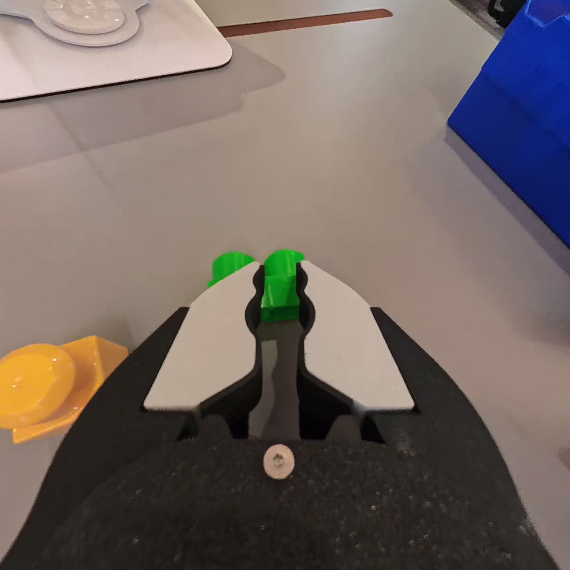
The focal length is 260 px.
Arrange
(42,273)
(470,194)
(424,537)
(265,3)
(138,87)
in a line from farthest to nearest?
1. (265,3)
2. (470,194)
3. (138,87)
4. (42,273)
5. (424,537)

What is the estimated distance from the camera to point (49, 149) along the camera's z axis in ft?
0.60

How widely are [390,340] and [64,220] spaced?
0.20 m

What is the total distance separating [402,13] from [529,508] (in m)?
0.57

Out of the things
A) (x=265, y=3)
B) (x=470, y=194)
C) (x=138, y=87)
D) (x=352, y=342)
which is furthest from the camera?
(x=265, y=3)

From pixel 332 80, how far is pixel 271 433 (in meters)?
0.34

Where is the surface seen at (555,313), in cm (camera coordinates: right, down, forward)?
(22.3, 2.4, 21.2)

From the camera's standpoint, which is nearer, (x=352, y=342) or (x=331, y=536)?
(x=331, y=536)

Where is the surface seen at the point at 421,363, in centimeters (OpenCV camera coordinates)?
(3.9, 2.3, 7.4)

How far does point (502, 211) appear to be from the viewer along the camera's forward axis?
0.25m

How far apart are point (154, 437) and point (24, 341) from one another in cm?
13.6

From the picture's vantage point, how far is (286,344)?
162 millimetres

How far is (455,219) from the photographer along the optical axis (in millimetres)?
233

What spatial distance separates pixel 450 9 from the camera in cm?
41.0

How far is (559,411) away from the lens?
7.07 inches

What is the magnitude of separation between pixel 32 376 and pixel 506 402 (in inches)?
10.05

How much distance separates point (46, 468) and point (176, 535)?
0.13 meters

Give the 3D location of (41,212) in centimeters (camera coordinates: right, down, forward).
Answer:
(-15.6, -4.7, 16.4)

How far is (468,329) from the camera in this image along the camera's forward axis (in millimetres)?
191

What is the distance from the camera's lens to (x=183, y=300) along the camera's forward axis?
161 millimetres

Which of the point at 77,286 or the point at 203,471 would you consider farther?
the point at 77,286

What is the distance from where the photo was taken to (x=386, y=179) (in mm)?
235

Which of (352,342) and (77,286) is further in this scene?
(77,286)
